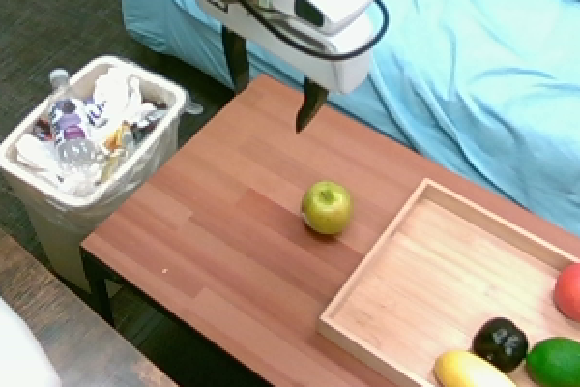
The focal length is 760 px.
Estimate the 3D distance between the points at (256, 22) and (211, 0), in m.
0.062
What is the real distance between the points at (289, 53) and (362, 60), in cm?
7.5
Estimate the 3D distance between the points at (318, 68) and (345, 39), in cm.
5.7
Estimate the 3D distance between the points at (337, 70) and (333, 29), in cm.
5.2
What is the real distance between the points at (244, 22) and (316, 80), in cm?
9.4
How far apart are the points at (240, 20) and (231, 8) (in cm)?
1.6
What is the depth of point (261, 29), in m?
0.754
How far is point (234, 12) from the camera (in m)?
0.771
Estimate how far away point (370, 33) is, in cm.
69.4
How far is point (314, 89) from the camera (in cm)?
75.7
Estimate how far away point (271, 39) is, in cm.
75.1
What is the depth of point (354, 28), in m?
0.678
